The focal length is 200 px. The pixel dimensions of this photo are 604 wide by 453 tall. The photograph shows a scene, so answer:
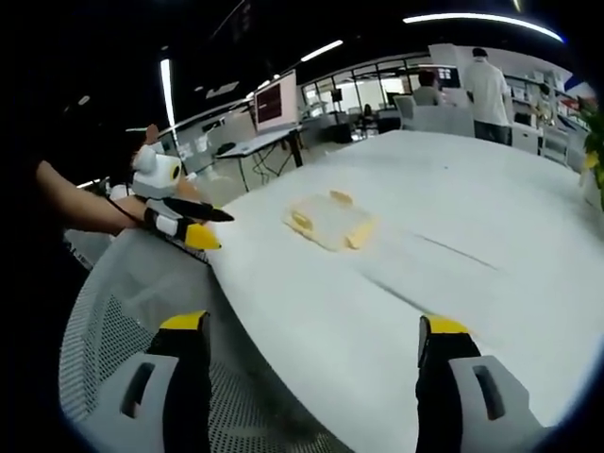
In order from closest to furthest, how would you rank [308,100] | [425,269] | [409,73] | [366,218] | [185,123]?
[425,269], [366,218], [409,73], [185,123], [308,100]

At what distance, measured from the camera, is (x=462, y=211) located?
0.28 m

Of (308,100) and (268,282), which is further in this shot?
(308,100)

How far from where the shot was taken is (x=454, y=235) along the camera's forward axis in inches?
9.67

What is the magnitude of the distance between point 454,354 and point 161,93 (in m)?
5.30

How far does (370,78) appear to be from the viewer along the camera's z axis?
3919mm

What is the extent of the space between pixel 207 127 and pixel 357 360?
5.46 metres

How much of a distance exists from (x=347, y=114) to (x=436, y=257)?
524.3 centimetres

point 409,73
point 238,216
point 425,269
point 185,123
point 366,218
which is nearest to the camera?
point 425,269

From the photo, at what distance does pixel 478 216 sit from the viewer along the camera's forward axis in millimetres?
258

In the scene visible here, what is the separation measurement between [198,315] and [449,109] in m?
1.59

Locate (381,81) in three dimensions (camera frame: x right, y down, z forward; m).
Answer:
(1.874, -3.803, 3.853)

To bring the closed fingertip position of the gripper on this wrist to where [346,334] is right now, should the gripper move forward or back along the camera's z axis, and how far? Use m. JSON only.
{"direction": "forward", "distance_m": 0.055}

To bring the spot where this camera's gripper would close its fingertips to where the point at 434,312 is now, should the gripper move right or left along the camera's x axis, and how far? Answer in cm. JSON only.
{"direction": "right", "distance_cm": 12.1}

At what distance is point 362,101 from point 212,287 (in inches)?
215.09

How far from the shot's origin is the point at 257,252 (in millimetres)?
346

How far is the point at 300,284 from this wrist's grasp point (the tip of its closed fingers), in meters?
0.13

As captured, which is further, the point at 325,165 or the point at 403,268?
the point at 325,165

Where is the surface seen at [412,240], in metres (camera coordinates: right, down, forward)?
(0.154, 0.016, 0.267)

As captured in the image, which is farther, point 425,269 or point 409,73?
point 409,73

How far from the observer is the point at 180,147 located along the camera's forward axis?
4059 millimetres

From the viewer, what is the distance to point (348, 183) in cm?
49.5

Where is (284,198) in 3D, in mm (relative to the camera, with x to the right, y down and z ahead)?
(-63, -81, 519)

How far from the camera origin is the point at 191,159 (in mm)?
4122

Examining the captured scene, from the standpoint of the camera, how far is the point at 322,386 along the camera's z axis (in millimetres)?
141

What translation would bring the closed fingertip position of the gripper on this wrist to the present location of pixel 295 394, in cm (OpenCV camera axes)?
(-2.3, 9.7, 1.2)

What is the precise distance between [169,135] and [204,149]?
1.28 metres
